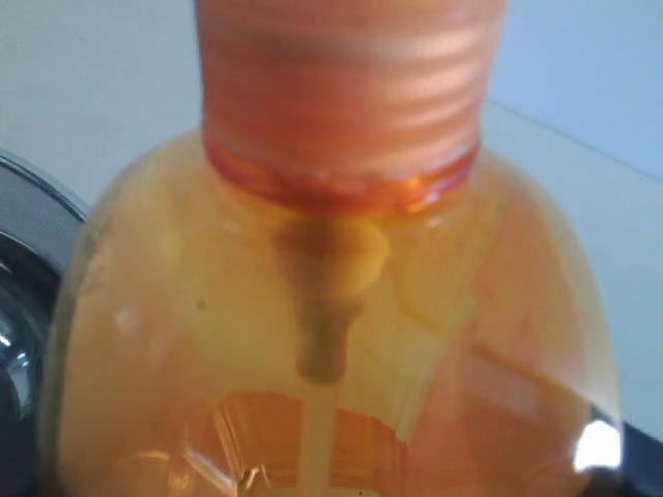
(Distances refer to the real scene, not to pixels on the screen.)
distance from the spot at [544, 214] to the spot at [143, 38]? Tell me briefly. Roughly 37.2 cm.
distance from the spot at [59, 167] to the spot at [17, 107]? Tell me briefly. Roughly 5.4 cm.
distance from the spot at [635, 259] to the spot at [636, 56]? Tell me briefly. Roughly 18.2 cm.
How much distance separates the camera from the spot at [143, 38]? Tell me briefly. Approximately 40.7 cm.
